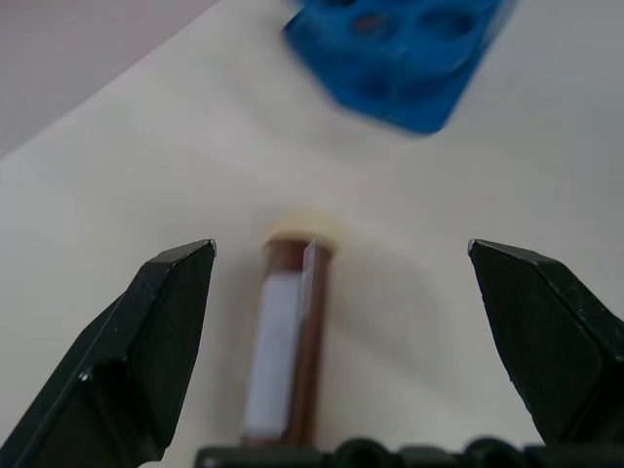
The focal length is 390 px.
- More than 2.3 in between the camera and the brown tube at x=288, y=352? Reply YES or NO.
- YES
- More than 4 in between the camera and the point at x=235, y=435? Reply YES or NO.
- YES
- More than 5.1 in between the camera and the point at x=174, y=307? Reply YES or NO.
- NO
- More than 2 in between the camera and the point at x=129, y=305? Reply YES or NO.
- YES
